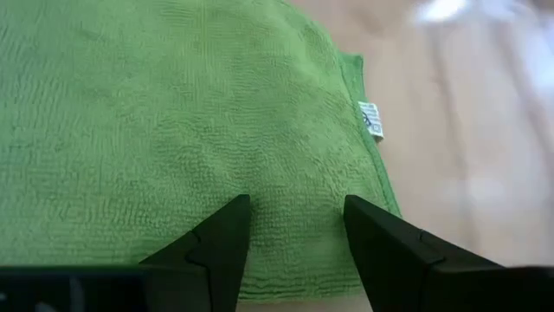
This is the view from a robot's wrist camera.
- Compute the distance along the gripper's forward axis from the finger tips to the green towel at column 179, row 100. Report lengths in mm. Roughly is fine. Number only.
= 21
- Is the arm lined up on the green towel at column 179, row 100, give or take 30 millimetres?
= no
- How much must you move, and which ways, to put your fingers on the tag at column 370, row 112? Report lengths in mm. Roughly is fine. Number only. Positive means right and down and forward.
= (+40, -26, +51)
